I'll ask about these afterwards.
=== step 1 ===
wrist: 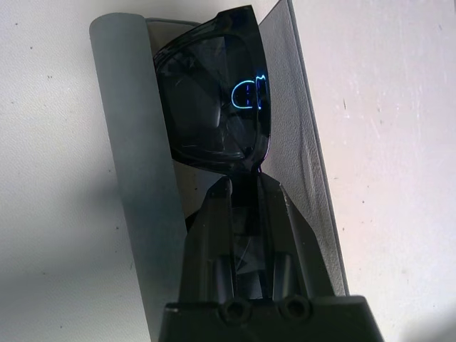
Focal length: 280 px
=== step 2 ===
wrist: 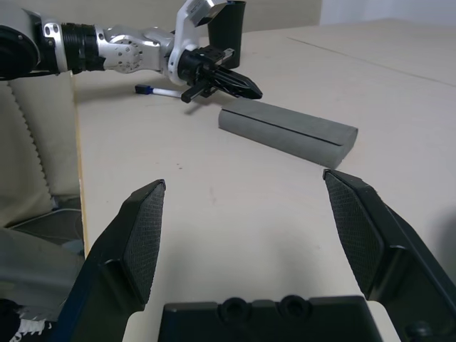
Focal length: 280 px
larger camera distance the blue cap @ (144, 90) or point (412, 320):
blue cap @ (144, 90)
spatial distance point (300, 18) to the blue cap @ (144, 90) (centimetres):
118
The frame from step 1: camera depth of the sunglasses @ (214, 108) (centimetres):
12
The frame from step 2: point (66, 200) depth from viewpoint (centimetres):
118
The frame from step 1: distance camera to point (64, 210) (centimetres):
13
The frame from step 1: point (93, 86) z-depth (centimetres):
13
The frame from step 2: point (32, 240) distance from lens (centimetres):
42
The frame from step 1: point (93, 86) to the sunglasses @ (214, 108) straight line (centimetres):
6
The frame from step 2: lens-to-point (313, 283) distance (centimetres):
20
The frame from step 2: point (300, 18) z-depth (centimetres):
131
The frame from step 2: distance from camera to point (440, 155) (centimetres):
34
